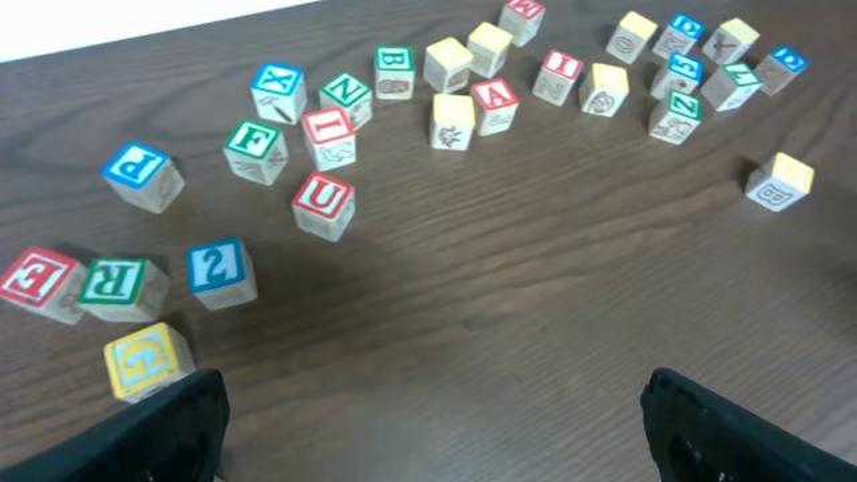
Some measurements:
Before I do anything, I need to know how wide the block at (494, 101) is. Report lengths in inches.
Just about 1.2 inches.
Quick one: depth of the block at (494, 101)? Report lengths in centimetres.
It's 34.0 centimetres away.
